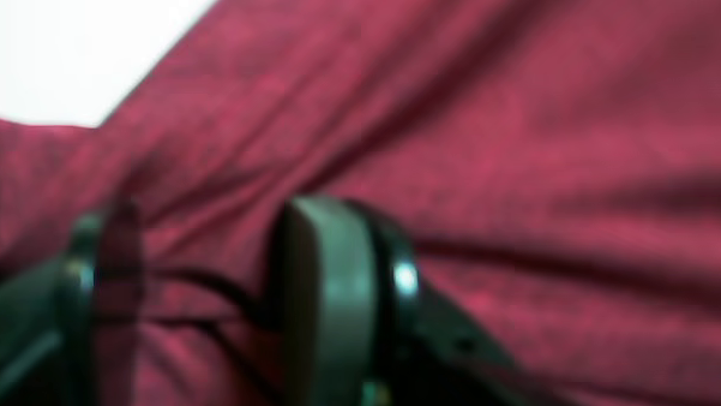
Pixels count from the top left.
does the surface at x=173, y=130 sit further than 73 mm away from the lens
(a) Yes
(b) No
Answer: a
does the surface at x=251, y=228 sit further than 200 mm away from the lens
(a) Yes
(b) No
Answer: b
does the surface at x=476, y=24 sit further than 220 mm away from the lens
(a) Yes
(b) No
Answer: b
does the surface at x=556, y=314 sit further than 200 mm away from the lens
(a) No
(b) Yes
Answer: a
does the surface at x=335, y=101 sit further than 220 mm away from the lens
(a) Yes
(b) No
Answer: b
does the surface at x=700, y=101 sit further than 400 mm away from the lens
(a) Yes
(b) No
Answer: b
